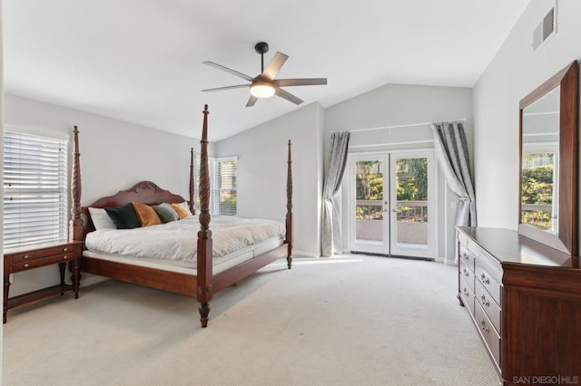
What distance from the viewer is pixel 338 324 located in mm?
2734

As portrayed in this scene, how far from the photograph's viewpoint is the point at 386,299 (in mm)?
3314

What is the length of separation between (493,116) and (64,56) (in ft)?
15.8

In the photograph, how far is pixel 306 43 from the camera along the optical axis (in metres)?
3.33

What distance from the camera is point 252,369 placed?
212 cm

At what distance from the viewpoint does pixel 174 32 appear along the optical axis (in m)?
2.73

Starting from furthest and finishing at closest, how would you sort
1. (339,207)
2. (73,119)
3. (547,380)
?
(339,207) > (73,119) > (547,380)

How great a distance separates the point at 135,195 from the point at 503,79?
5244 mm

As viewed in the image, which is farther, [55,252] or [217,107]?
[217,107]

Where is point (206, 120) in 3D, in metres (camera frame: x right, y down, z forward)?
(-0.87, -0.75, 2.92)

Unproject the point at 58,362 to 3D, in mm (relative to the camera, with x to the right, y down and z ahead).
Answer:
(-1794, 1317, 2180)

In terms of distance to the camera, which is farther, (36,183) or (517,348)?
(36,183)

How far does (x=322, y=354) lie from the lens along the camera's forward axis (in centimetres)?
228

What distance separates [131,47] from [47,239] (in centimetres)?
263

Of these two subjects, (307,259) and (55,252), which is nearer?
(55,252)

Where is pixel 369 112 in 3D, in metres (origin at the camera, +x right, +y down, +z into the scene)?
(1.47, -1.50, 5.27)

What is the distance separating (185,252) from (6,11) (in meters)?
2.40

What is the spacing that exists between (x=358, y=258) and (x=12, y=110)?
5268 mm

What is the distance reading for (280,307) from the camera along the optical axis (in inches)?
123

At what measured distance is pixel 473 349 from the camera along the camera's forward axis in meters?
2.33

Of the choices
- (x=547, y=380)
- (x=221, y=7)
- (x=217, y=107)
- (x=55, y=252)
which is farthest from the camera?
(x=217, y=107)

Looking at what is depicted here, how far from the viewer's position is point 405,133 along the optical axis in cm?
502

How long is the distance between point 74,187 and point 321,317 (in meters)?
3.43
